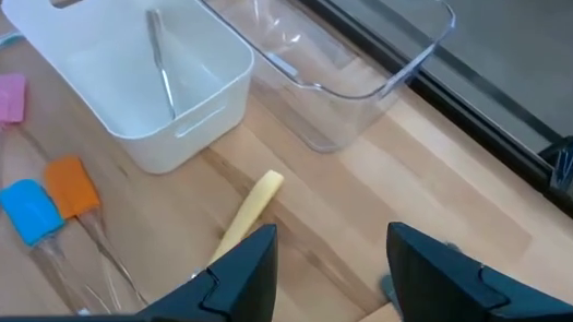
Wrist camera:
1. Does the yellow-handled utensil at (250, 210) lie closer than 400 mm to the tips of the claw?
Yes
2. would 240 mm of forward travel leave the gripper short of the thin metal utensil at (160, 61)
Yes
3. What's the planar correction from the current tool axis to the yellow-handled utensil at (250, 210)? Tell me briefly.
You'd move 62 mm to the left and 83 mm down.
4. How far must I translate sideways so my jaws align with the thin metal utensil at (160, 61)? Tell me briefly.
Best guess: 173 mm to the left.
